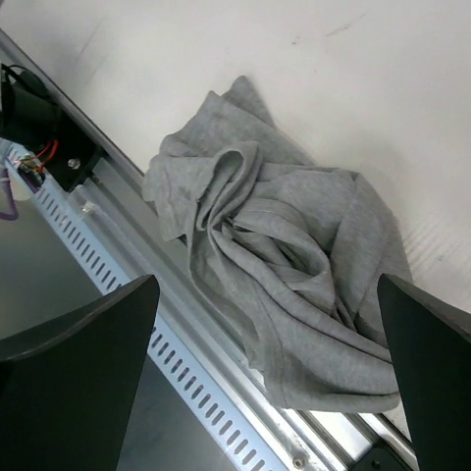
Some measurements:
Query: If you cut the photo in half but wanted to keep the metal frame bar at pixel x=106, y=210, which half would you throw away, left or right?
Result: right
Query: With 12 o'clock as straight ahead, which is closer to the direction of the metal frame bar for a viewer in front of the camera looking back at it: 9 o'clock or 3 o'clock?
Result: 3 o'clock
